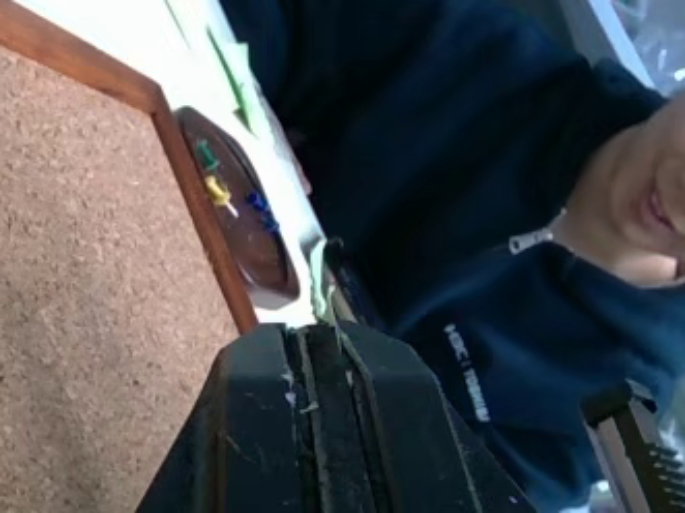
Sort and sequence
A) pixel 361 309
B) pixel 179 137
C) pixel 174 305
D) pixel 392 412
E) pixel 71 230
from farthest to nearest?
pixel 361 309 → pixel 179 137 → pixel 174 305 → pixel 71 230 → pixel 392 412

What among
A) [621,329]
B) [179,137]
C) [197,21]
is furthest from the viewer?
[621,329]

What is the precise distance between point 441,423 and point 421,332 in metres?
0.708

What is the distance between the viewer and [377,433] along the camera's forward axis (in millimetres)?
69

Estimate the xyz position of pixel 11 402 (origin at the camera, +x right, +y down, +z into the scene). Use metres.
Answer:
(-0.066, 0.029, 0.154)

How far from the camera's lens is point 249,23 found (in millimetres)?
749

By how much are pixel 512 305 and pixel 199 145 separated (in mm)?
494

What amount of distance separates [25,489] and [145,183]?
15.4 cm

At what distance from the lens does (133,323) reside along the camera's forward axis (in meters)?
0.223

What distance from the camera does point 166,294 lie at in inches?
10.09

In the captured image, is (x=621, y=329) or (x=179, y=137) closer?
(x=179, y=137)

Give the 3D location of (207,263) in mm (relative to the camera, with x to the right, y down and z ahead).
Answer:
(-52, 3, 311)

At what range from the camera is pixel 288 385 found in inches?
2.87

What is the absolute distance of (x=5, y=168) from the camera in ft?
0.633

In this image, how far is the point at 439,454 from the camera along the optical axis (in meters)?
0.068

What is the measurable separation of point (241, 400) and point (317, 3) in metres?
0.747

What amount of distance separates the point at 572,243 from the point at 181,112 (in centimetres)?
50.6

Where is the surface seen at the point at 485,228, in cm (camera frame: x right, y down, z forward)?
(12.9, -2.5, 77.9)

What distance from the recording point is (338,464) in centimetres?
6.7

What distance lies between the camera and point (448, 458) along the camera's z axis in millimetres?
68

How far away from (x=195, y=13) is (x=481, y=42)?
34.4 cm

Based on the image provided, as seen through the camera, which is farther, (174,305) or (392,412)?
(174,305)
